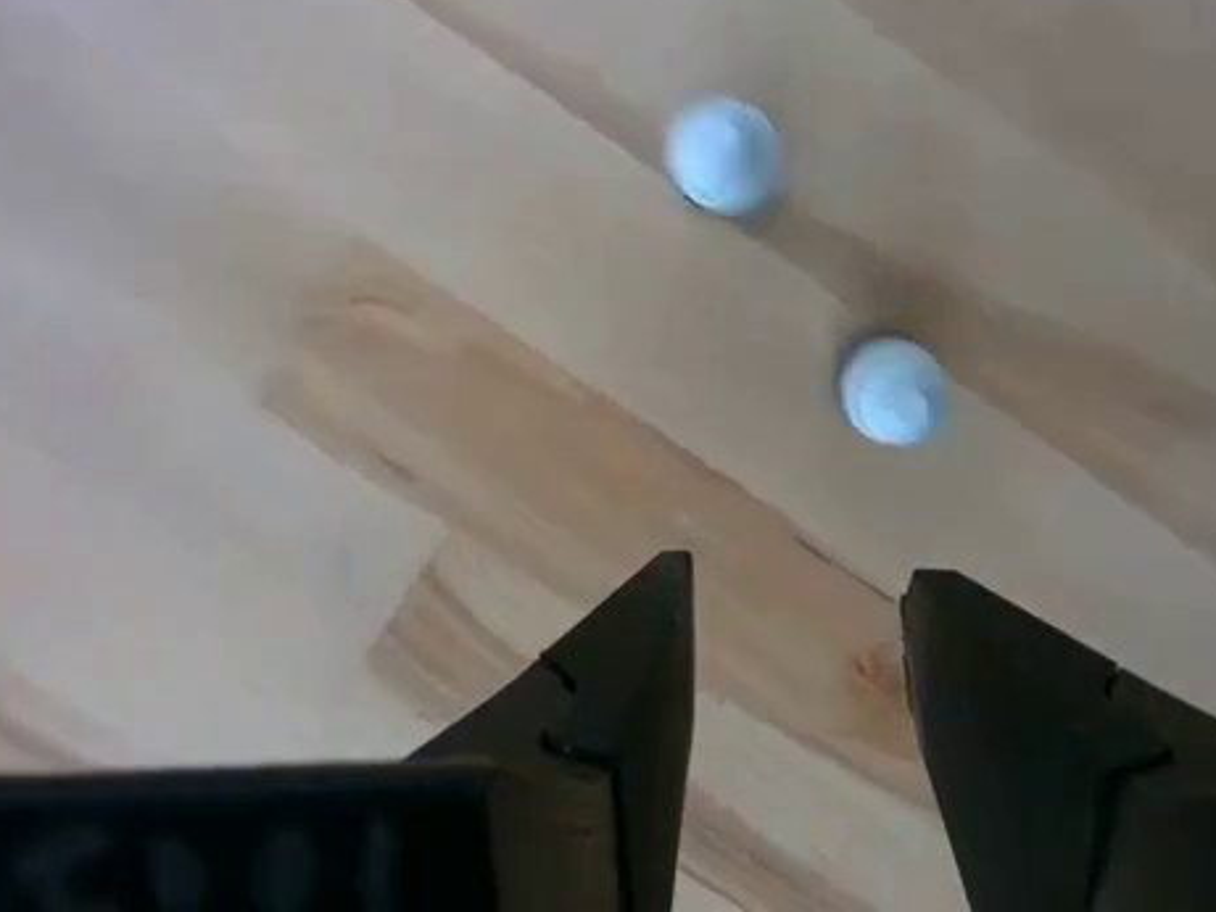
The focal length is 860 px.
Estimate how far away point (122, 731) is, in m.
0.20
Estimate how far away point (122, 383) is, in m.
0.18
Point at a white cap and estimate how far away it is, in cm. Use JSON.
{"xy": [892, 386], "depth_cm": 13.6}
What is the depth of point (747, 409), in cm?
18.0
